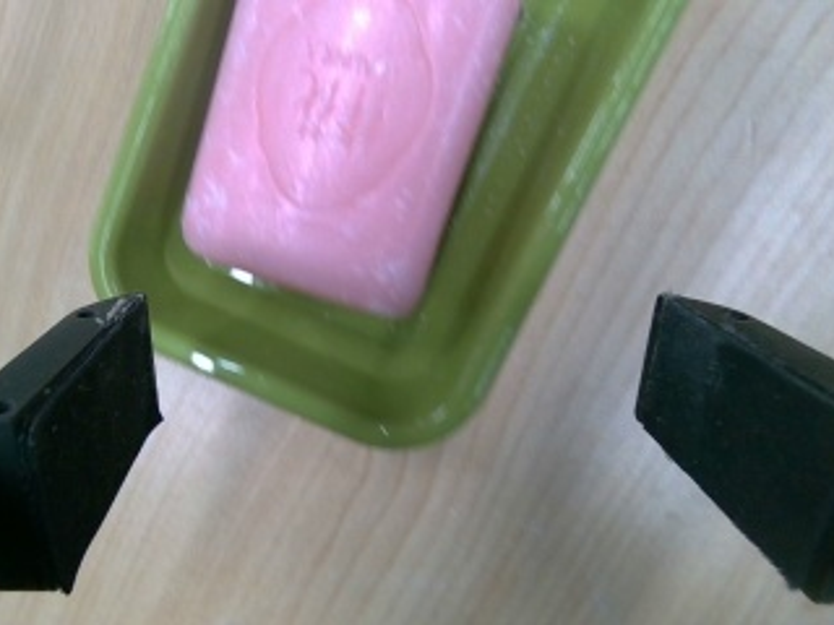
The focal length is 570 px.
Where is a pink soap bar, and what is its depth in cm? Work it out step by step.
Pixel: (355, 84)
Opposite edges: (217, 86), (466, 163)
Apparent size = √((466 - 217)² + (163 - 86)²) = 261 px
True size ≈ 5.0 cm
Depth = focal length × true size / apparent size = 570 × 5.0 / 261 = 10.9 cm
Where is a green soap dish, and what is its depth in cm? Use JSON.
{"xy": [387, 378], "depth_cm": 13.7}
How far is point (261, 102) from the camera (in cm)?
10.6
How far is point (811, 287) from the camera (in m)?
0.139
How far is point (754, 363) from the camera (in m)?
0.072
